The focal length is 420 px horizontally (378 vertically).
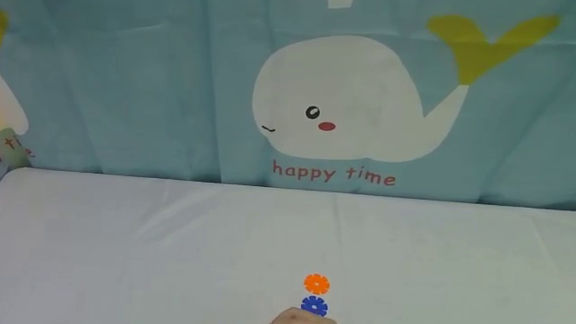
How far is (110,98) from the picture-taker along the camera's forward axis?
1.868ft

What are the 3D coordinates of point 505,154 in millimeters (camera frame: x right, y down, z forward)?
(286, -7, 643)

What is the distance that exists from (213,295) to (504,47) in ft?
1.49

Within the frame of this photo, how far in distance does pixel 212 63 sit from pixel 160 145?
0.19 m

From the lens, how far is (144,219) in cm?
62.5

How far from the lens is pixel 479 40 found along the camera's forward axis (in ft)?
1.64

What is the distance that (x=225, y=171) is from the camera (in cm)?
67.3

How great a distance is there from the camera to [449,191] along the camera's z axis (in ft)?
2.29

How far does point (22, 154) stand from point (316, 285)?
0.57 meters

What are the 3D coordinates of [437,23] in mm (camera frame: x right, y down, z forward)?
(148, -156, 489)

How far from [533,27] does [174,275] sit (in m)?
0.51

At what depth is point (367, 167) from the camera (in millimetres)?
656

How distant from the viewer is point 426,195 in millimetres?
702

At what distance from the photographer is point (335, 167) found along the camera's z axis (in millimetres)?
660

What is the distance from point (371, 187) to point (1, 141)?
2.068ft

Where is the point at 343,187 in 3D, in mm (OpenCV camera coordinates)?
(85, 47, 693)

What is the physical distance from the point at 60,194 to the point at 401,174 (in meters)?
0.55

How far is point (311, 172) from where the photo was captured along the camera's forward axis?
669 millimetres
